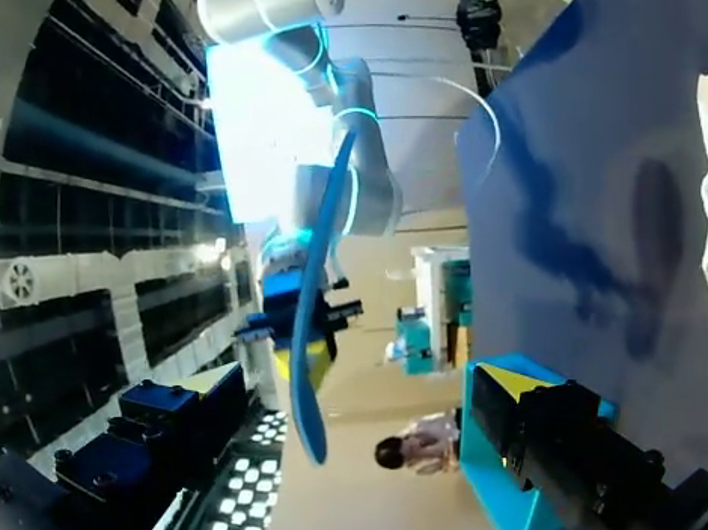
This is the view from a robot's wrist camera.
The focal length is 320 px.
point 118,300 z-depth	397 centimetres
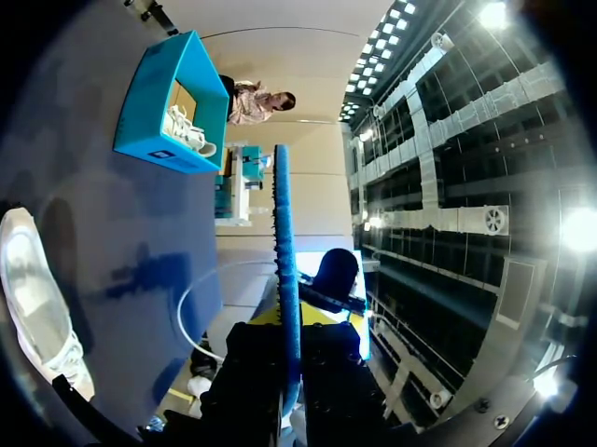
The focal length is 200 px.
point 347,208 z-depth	237 centimetres
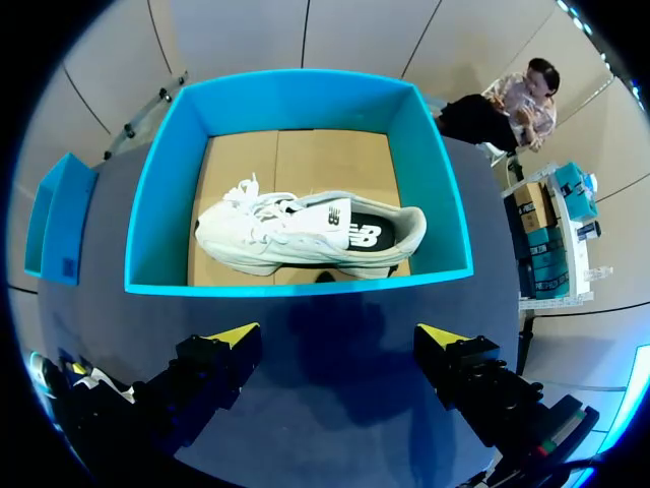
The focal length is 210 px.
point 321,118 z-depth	33 centimetres
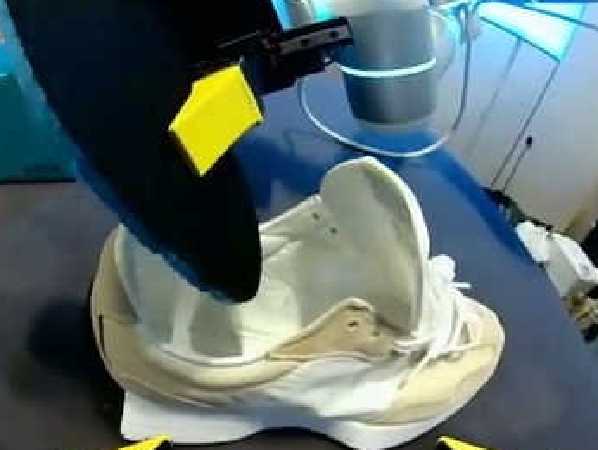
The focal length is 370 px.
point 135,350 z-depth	15 centimetres
